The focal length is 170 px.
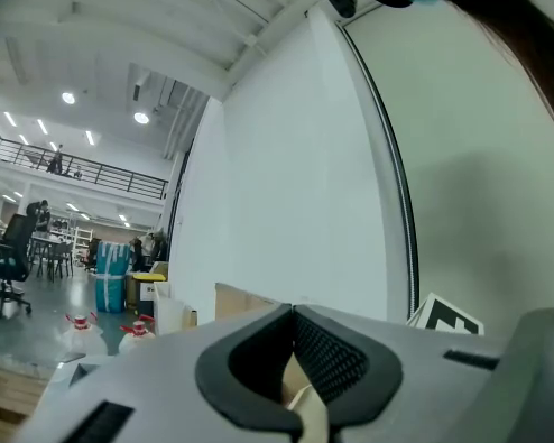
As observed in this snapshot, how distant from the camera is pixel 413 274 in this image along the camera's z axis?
36.2 cm

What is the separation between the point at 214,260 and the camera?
854mm

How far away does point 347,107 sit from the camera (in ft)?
1.174

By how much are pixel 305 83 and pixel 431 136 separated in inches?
19.75

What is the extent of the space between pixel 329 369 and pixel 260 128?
0.861 metres

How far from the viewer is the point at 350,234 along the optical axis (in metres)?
0.300

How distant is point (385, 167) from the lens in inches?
14.28

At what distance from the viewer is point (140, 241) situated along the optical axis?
13.685ft

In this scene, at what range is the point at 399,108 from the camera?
45.9 centimetres

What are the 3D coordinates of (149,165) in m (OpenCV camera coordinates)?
(-4.832, -2.114, 5.496)

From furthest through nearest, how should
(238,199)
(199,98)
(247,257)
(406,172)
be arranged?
1. (199,98)
2. (238,199)
3. (247,257)
4. (406,172)

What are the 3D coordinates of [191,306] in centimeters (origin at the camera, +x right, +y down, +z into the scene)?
(-63.4, 61.6, 109.7)

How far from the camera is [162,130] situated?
5.131 m

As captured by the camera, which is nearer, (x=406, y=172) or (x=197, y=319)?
(x=406, y=172)

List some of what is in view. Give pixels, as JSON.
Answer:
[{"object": "soap dish", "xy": [308, 416]}]

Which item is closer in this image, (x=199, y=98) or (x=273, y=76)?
(x=273, y=76)

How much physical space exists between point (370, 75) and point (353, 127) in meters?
0.559

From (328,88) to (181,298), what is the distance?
5.889 ft
